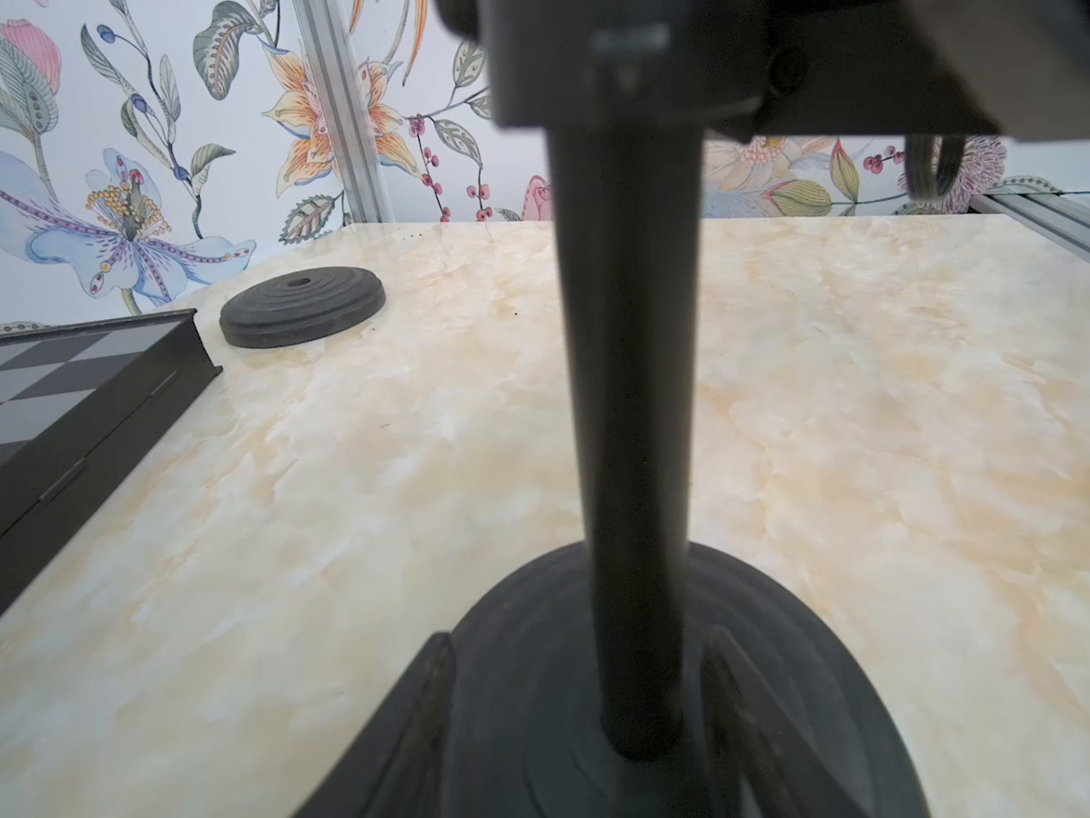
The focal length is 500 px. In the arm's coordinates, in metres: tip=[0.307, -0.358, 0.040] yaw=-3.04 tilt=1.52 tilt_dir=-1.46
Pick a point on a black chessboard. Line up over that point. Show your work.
Black chessboard: at (21, 420)
Going straight down, the gripper lands at: (580, 660)
Error right in the picture ~ -0.222 m
Error up in the picture ~ 0.105 m
Picture right, in the arm's axes = (cos(yaw), sin(yaw)) = (cos(-3.04), sin(-3.04)) = (-0.995, -0.101)
Picture up, in the arm's axes = (-sin(yaw), cos(yaw)) = (0.101, -0.995)
Move = error right * picture right + error up * picture up = -0.222 * (-0.995, -0.101) + 0.105 * (0.101, -0.995) = (0.231, -0.082) m
Goal = tip + move = (0.307, -0.358) + (0.231, -0.082) = (0.538, -0.440) m
Distance to move = sqrt(0.231**2 + (-0.082)**2) = 0.245 m
Lined up before the move (within 0.02 m)? 0.245 >= 0.02, so no
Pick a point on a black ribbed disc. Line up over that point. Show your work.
Black ribbed disc: at (305, 304)
Going straight down, the gripper lands at: (580, 660)
Error right in the picture ~ -0.192 m
Error up in the picture ~ 0.261 m
Picture right, in the arm's axes = (cos(yaw), sin(yaw)) = (cos(-3.04), sin(-3.04)) = (-0.995, -0.101)
Picture up, in the arm's axes = (-sin(yaw), cos(yaw)) = (0.101, -0.995)
Move = error right * picture right + error up * picture up = -0.192 * (-0.995, -0.101) + 0.261 * (0.101, -0.995) = (0.217, -0.240) m
Goal = tip + move = (0.307, -0.358) + (0.217, -0.240) = (0.524, -0.598) m
Distance to move = sqrt(0.217**2 + (-0.240)**2) = 0.324 m
Lined up before the move (within 0.02 m)? 0.324 >= 0.02, so no
